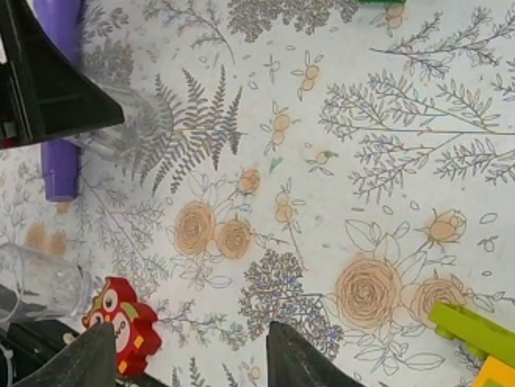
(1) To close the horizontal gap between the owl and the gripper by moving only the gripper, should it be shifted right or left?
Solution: left
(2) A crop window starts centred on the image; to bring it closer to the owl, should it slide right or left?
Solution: left
